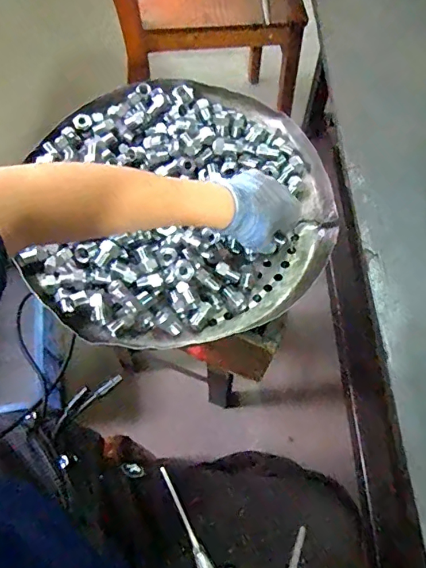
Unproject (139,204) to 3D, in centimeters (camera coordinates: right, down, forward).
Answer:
(-6.2, -6.8, 38.9)

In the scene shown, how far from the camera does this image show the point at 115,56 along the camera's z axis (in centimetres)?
164.7

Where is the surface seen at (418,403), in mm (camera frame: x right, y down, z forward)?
(195, 113, 443)

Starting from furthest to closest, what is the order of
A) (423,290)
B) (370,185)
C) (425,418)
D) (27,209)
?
(370,185), (423,290), (425,418), (27,209)

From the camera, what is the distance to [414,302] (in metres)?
0.48

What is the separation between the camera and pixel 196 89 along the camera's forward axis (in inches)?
25.13

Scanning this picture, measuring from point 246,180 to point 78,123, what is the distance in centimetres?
26.7

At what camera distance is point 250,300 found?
532 millimetres

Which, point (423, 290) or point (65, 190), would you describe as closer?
point (65, 190)

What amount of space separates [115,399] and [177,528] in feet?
1.72

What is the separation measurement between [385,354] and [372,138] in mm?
292

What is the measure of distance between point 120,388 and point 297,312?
43.5cm

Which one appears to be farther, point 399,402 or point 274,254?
point 274,254

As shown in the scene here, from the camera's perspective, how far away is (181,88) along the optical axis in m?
0.61

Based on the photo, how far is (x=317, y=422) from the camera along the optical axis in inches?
39.11

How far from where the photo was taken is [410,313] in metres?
0.48

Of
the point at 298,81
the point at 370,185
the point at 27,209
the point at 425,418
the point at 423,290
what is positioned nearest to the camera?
the point at 27,209

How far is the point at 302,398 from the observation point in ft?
3.34

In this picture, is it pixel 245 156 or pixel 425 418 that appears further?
pixel 245 156

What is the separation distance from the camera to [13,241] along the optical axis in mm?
356

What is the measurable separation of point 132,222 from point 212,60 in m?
1.17

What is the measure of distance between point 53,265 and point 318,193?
0.33 m

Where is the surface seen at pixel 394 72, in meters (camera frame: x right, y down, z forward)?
(0.254, -0.296, 0.637)
